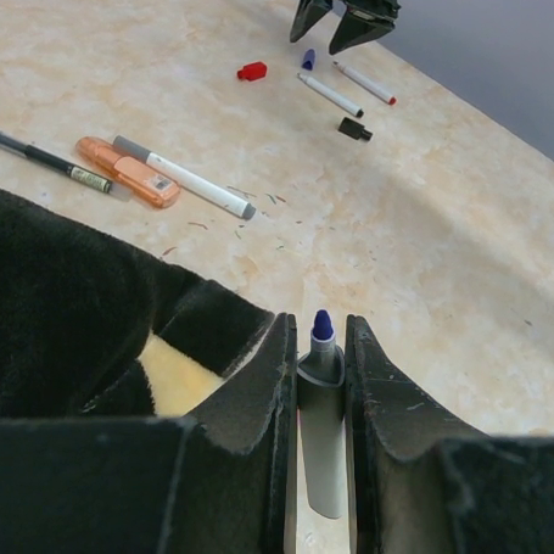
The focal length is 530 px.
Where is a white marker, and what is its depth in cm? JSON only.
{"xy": [206, 189], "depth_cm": 40.5}
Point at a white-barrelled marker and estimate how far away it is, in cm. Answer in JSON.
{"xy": [348, 72], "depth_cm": 61.1}
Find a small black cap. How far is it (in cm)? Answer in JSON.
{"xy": [348, 128], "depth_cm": 52.9}
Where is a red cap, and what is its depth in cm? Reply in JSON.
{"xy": [252, 72], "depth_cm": 53.6}
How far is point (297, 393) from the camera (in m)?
0.121
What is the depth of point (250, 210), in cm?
41.0
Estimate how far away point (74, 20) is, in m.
0.508
